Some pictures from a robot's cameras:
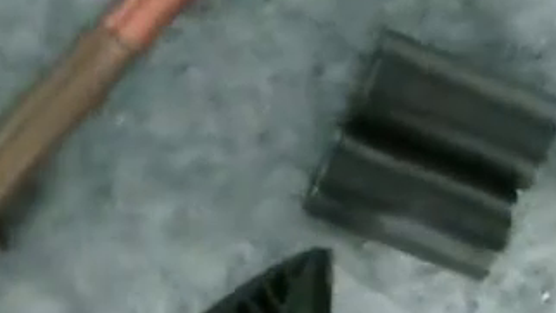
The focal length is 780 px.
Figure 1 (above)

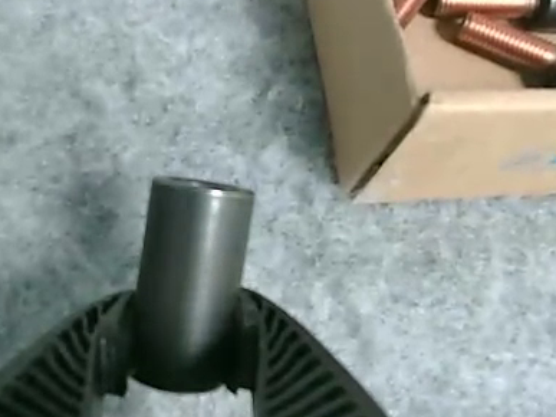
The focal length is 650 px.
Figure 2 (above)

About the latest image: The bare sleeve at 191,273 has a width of 1.8 centimeters.
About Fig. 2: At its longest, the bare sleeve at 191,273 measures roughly 3.8 centimeters.
